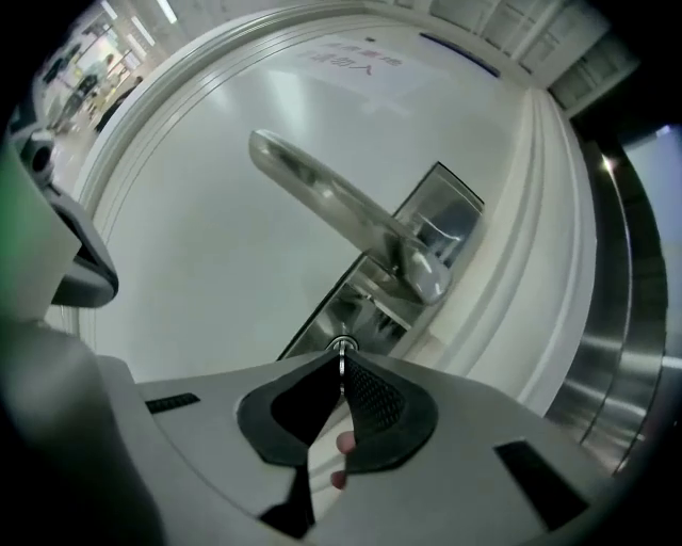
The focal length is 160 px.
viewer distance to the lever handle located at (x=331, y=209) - 7.0cm
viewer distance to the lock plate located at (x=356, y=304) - 11.9cm
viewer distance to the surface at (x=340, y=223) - 7.2cm
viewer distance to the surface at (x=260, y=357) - 12.9cm
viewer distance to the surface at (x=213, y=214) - 13.8cm
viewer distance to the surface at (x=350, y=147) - 14.0cm
